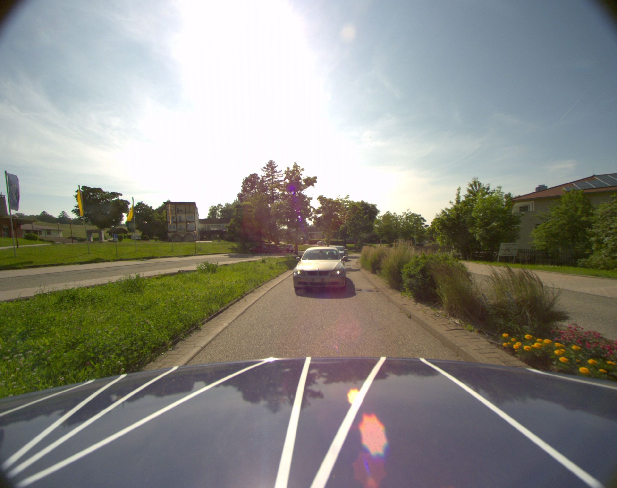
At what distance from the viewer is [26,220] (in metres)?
53.0

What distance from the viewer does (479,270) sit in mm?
12283

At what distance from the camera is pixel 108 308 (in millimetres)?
4508

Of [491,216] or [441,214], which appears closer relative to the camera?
[491,216]

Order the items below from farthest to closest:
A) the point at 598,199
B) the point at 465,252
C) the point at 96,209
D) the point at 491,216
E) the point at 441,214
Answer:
the point at 96,209 > the point at 598,199 > the point at 441,214 > the point at 465,252 > the point at 491,216

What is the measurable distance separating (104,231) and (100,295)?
76.7m

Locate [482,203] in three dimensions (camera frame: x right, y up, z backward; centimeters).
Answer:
(1141, 266, -1454)

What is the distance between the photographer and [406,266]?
6.39 meters

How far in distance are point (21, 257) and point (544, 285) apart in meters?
35.1

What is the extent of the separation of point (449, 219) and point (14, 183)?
3575 centimetres

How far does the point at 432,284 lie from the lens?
13.4 feet

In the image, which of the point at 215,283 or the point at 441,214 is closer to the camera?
the point at 215,283

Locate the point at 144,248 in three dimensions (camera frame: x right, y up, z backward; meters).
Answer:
(-22.84, -0.64, -30.74)

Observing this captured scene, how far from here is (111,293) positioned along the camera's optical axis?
17.9 feet

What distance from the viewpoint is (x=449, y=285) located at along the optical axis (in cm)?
377

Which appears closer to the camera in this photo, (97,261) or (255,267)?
(255,267)

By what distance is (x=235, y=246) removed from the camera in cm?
4505

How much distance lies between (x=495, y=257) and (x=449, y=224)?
365cm

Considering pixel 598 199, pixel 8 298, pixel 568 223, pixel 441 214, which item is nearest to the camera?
pixel 8 298

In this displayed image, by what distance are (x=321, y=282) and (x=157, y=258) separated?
91.1 feet

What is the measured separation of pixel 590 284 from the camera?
756 cm

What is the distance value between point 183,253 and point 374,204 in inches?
2557

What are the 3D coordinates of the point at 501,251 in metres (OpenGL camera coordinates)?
(11.25, -0.44, -12.87)
